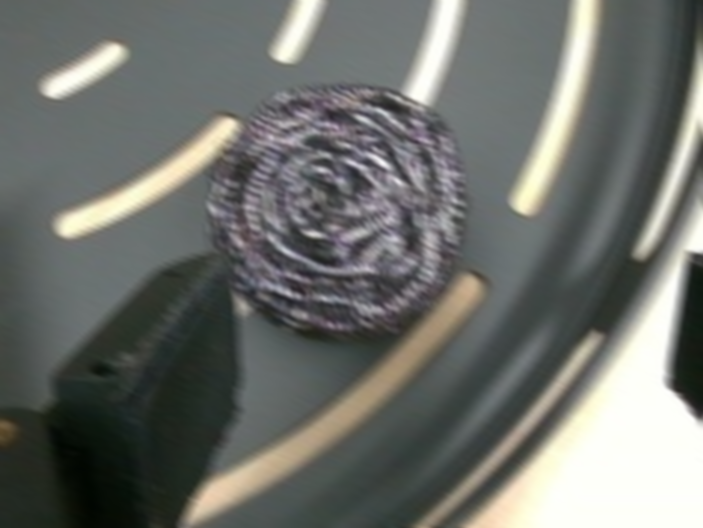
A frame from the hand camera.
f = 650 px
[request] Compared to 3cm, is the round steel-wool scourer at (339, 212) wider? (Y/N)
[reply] Y
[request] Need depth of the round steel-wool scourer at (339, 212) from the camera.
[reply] 13.3cm
